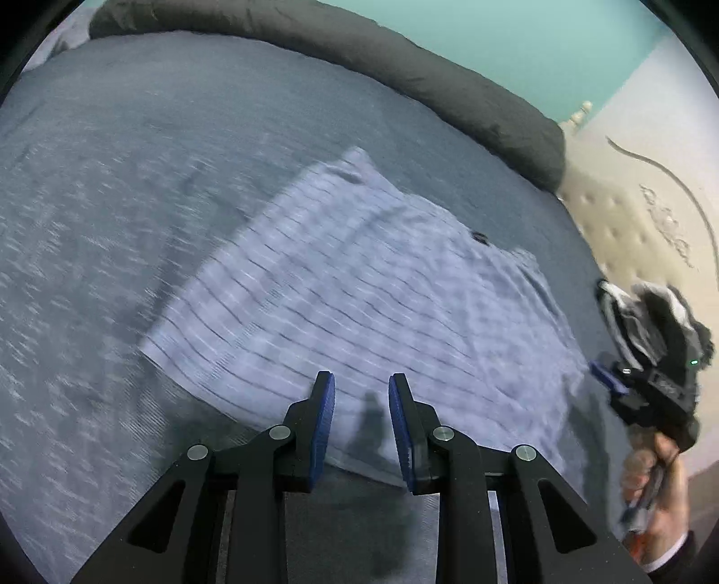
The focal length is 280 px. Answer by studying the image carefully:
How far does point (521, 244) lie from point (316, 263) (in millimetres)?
401

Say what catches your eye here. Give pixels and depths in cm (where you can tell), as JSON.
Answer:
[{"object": "bed", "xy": [113, 202]}, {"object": "headboard", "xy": [629, 216]}, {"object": "shorts", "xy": [360, 288], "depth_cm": 17.3}, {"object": "rolled duvet", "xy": [405, 77], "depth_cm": 56.2}]

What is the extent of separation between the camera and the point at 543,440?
196 mm

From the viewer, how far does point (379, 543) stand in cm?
10.4

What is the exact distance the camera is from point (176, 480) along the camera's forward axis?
0.050 meters

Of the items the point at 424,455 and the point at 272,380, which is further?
the point at 272,380

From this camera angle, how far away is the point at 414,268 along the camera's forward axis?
206 millimetres

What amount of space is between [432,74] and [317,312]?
82.7cm

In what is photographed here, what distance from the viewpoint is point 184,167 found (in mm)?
150

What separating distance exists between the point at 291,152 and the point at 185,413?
0.219 meters

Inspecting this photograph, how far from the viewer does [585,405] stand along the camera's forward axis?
0.929ft

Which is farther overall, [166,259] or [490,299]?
[490,299]

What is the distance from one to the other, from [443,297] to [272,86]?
0.364 metres

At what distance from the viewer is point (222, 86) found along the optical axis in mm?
232

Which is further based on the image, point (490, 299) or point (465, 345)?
point (490, 299)

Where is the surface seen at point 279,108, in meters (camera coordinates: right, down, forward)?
(-0.096, -0.231, 0.255)

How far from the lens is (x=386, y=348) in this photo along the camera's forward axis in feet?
0.535

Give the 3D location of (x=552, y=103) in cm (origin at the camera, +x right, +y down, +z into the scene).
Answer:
(88.6, -93.8, 78.9)
